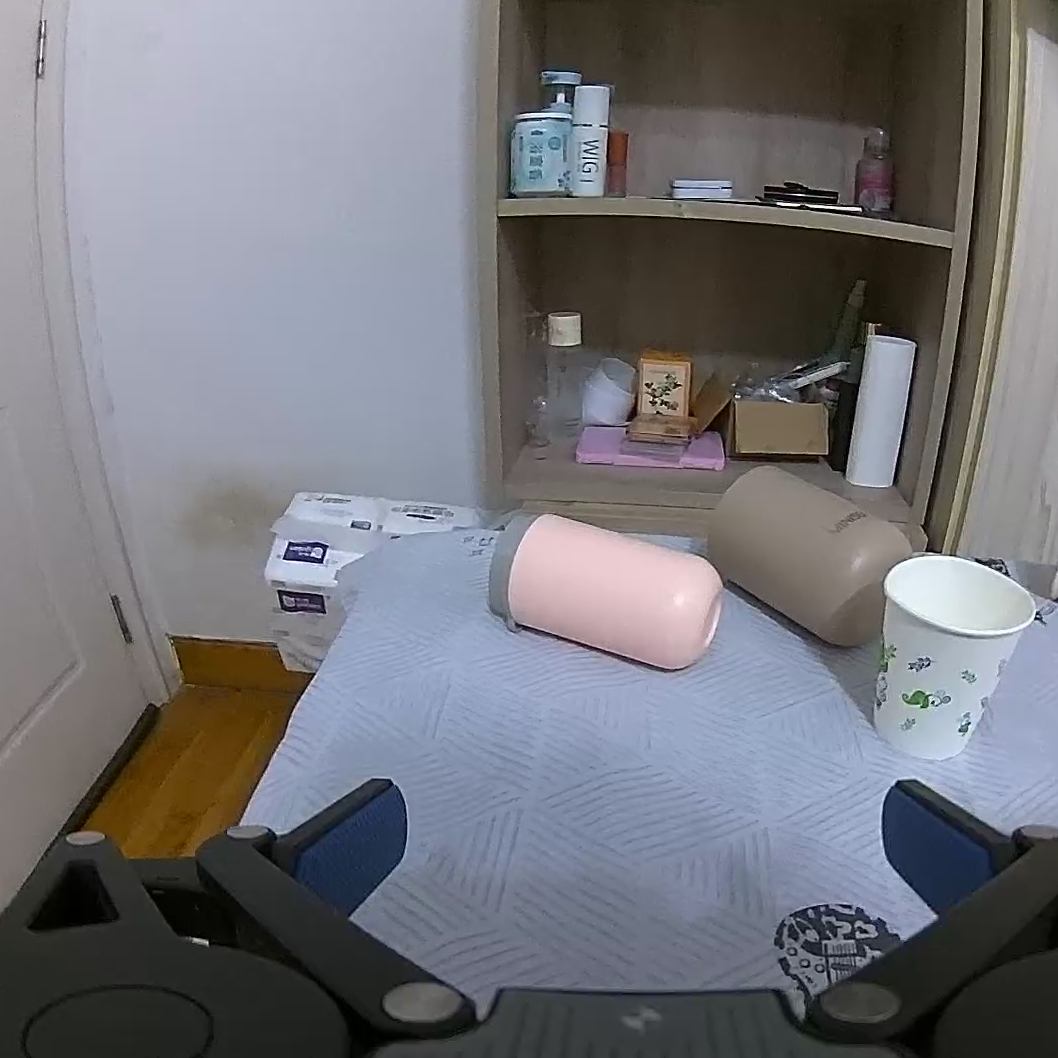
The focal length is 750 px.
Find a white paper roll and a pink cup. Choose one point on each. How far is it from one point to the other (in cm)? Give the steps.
White paper roll: pixel (890, 358), depth: about 77.2 cm
Pink cup: pixel (568, 579), depth: about 38.2 cm
Gap in the image plane: about 41.9 cm
Depth gap = 77.2 - 38.2 = 39.0 cm
Distance = sqrt(gap in the image plane^2 + depth gap^2) = sqrt(41.9^2 + 39.0^2) = 57.2 cm
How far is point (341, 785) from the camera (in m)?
0.31
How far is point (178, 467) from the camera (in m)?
1.19
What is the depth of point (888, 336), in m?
0.83
